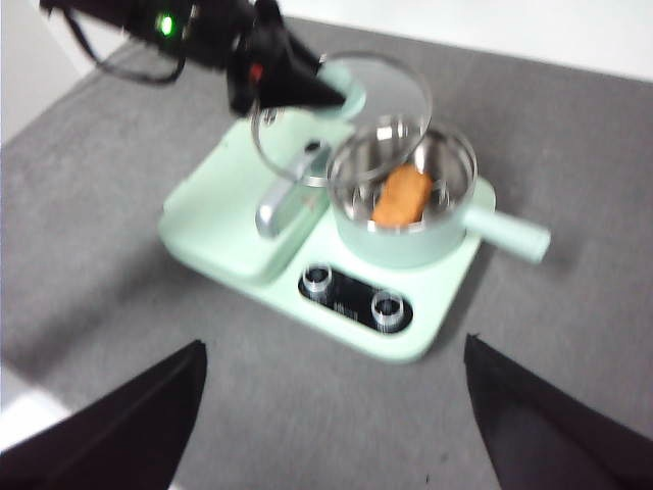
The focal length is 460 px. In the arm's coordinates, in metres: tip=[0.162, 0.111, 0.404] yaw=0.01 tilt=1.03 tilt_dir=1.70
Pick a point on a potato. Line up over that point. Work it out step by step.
Potato: pixel (401, 195)
Where the gripper would land: below the image
Offset right in the image: about 0.023 m
Offset up in the image: about 0.269 m
Image right, in the arm's axes = (cos(yaw), sin(yaw)) = (cos(0.01), sin(0.01)) = (1.000, 0.010)
Image up, in the arm's axes = (-sin(yaw), cos(yaw)) = (-0.010, 1.000)
Move = offset right * image right + offset up * image up = 0.023 * (1.000, 0.010) + 0.269 * (-0.010, 1.000) = (0.020, 0.269) m
Target = tip + move = (0.162, 0.111) + (0.020, 0.269) = (0.182, 0.380) m
Length of the move = sqrt(0.020^2 + 0.269^2) = 0.270 m
Lined up before moving (within 0.02 m)? 0.270 >= 0.02, so no
